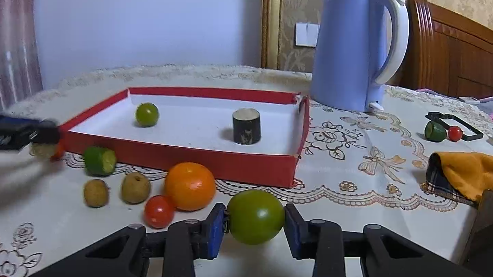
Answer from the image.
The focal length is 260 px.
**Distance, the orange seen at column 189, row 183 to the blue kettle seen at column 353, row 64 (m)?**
0.349 metres

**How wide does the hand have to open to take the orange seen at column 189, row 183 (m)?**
0.042 metres

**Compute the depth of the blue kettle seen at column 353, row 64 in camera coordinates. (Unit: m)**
0.405 metres

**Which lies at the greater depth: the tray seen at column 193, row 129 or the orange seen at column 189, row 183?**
The tray

